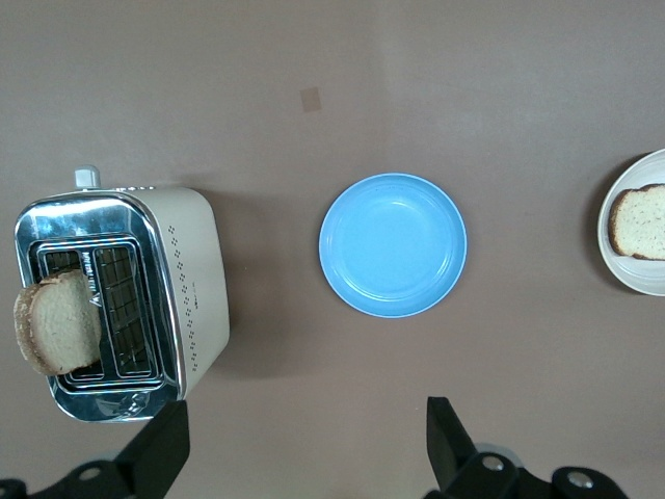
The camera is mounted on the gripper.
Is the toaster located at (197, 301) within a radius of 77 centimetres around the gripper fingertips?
Yes.
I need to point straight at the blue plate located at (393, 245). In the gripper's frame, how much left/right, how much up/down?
Right 8.9 centimetres and up 3.9 centimetres.
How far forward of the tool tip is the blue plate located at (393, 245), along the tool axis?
39.8 centimetres.
